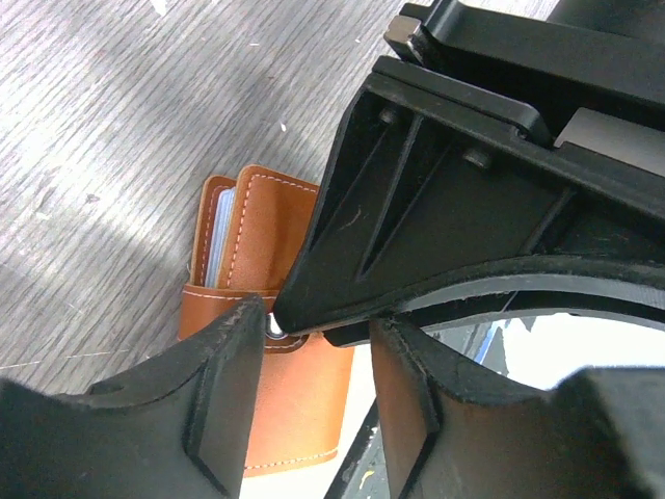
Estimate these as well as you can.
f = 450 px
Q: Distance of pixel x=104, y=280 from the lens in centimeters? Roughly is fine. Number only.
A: 14
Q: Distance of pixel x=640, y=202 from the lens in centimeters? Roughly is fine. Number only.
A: 8
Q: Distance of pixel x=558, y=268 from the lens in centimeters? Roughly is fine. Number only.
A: 9
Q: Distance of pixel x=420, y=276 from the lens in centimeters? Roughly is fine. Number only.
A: 11
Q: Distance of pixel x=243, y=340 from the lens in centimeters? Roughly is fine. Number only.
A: 12
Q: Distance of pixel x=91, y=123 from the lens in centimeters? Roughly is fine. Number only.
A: 14
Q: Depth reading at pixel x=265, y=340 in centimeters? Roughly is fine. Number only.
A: 15
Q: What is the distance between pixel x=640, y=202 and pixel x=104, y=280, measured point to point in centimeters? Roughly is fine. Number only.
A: 15
